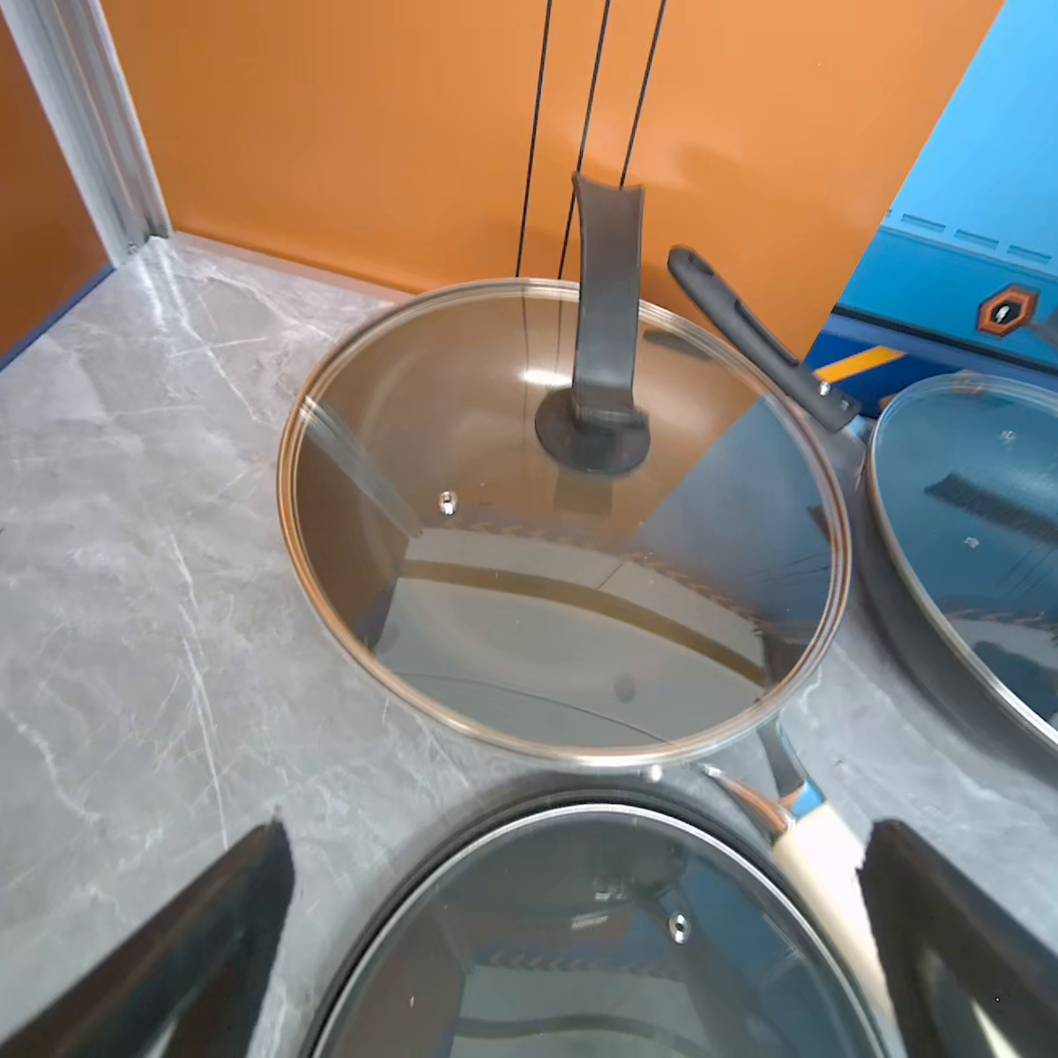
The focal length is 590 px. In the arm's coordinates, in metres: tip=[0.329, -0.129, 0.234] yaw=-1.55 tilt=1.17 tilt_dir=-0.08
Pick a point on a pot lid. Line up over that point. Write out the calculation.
Pot lid: pixel (622, 472)
Spot straight below the gripper: (471, 969)
Offset right in the picture ~ 0.045 m
Offset up in the picture ~ 0.186 m
Picture right, in the arm's axes = (cos(yaw), sin(yaw)) = (cos(-1.55), sin(-1.55)) = (0.021, -1.000)
Picture up, in the arm's axes = (-sin(yaw), cos(yaw)) = (1.000, 0.021)
Move = offset right * picture right + offset up * picture up = 0.045 * (0.021, -1.000) + 0.186 * (1.000, 0.021) = (0.187, -0.041) m
New position = tip + move = (0.329, -0.129) + (0.187, -0.041) = (0.516, -0.170) m
Length of the move = sqrt(0.187**2 + (-0.041)**2) = 0.191 m
Lined up to begin with (within 0.02 m)? 0.191 >= 0.02, so no
